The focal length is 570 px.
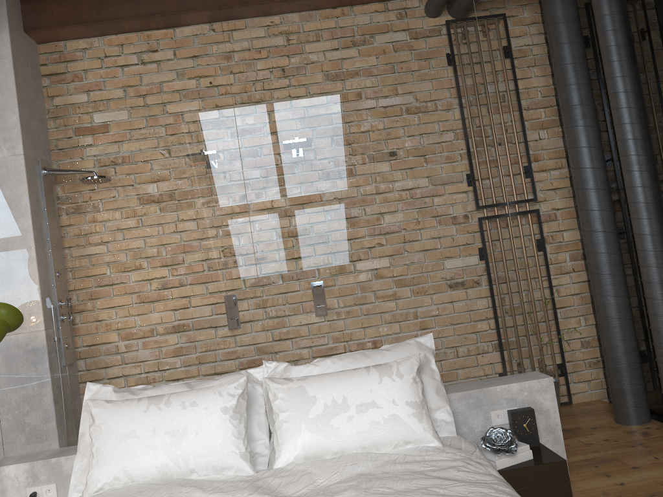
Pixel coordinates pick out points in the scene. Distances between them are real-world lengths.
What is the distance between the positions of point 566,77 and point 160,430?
3123 millimetres

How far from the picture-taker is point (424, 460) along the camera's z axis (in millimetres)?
2262

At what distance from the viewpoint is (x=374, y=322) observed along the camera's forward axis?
308 cm

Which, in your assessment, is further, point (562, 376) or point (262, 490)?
point (562, 376)

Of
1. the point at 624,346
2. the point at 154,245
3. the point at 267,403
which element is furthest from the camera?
the point at 624,346

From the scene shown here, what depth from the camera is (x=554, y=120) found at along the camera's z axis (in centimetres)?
429

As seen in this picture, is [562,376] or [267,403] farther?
[562,376]

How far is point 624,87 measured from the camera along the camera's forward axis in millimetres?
3102

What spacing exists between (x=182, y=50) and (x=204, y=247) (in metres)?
1.08

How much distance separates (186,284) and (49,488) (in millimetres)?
1155

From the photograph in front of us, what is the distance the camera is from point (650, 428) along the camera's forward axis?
3.39 metres

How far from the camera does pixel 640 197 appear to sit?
308cm

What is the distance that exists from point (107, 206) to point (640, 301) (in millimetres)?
3221

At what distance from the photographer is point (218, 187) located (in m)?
3.09

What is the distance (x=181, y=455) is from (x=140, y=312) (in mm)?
922

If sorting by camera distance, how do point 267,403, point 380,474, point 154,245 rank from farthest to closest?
point 154,245, point 267,403, point 380,474

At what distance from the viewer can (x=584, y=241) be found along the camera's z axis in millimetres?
3651

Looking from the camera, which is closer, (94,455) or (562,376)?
(94,455)

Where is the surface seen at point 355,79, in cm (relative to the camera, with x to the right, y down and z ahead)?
(13, -93, 316)

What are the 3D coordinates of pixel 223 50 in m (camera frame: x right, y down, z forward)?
(-0.59, -1.08, 3.13)

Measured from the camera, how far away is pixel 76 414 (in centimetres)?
297

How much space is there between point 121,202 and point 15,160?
1.98 feet

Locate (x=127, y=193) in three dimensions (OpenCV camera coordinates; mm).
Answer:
(-1085, -292, 3060)
